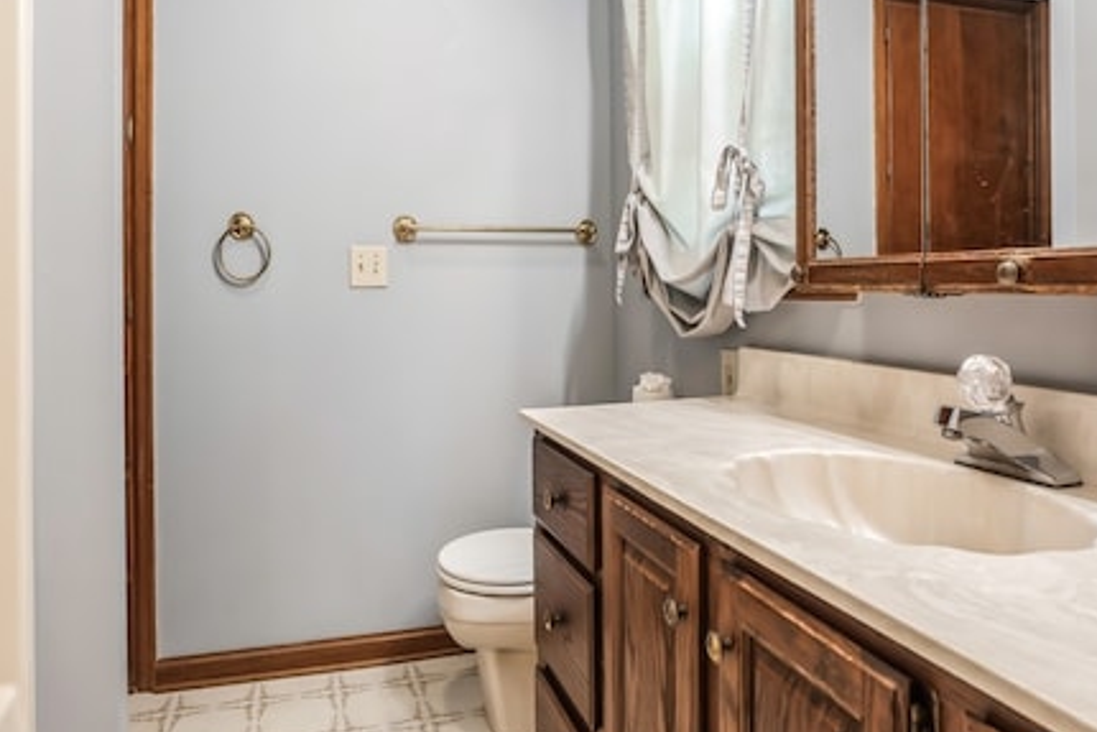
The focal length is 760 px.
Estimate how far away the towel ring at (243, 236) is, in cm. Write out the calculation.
Endpoints: (240, 210), (240, 289)
Real span: about 21.9 cm
Span in pixels = 289 - 210 = 79 px
Depth = focal length * real span / span in pixels = 760 * 21.9 / 79 = 210.7 cm
